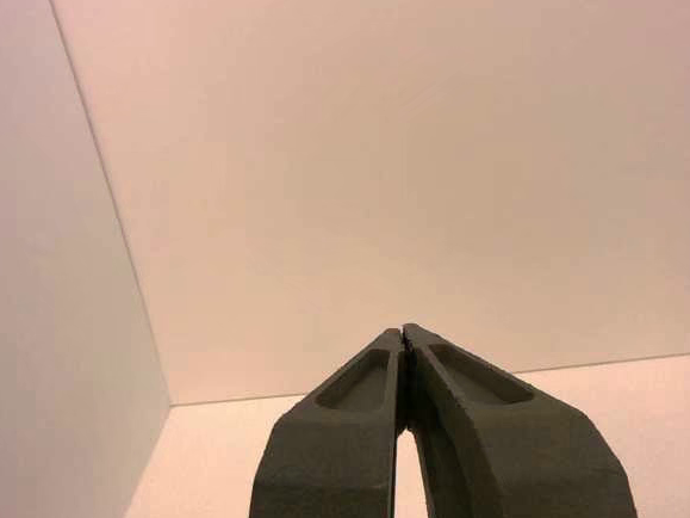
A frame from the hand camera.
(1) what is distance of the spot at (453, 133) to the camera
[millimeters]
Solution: 565 mm
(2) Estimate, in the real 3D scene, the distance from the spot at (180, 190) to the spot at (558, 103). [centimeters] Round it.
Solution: 43 cm
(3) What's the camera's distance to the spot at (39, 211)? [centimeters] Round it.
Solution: 50 cm
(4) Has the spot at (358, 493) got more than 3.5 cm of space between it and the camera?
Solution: Yes
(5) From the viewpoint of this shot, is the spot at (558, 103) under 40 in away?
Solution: Yes
